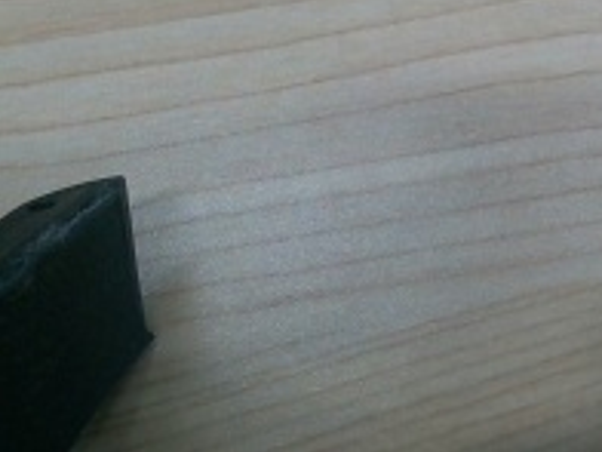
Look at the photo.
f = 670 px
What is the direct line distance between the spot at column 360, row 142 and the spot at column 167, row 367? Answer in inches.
1.8 inches
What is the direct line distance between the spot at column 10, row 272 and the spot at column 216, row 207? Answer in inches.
1.7 inches
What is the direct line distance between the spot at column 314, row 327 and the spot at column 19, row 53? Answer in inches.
2.9 inches
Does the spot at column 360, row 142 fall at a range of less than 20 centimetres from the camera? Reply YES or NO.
YES
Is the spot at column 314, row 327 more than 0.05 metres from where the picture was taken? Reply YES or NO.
YES
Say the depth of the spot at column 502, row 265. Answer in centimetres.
9.8 centimetres
